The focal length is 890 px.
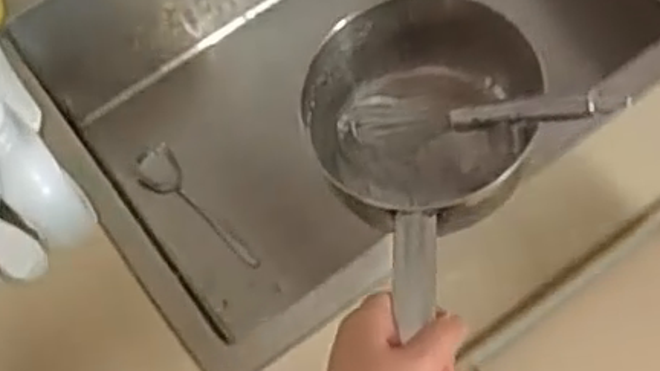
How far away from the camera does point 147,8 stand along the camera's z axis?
920 millimetres

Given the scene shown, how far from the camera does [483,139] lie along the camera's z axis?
2.173ft

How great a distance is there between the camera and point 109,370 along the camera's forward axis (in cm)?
64.5

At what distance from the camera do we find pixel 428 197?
65.8 centimetres

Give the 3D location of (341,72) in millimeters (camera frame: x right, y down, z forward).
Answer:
(7, -81, 646)

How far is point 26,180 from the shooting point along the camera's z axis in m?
0.603

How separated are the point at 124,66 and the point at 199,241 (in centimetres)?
20.3

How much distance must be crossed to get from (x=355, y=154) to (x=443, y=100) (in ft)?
0.258

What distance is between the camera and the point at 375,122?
0.655 m

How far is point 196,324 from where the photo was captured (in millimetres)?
673

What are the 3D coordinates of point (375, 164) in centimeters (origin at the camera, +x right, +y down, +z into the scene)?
(3.2, -1.5, 66.0)

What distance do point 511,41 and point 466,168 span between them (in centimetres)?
10.5

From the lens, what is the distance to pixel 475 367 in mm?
1514

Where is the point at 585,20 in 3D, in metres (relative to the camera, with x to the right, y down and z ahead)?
(0.300, -0.194, 1.084)

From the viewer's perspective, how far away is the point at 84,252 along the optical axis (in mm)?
681
